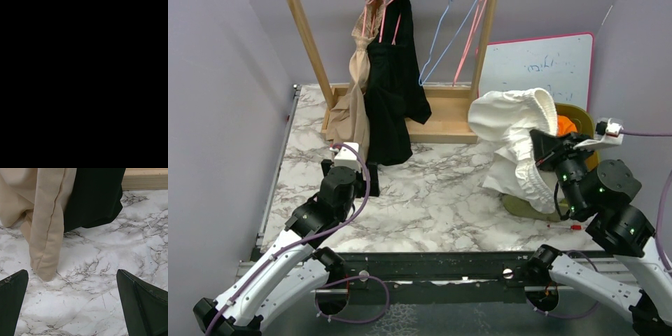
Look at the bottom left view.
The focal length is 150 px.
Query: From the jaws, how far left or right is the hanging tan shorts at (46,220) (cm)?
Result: Left by 3.4 cm.
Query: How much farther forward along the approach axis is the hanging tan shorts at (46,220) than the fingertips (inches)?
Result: Approximately 2.8 in.
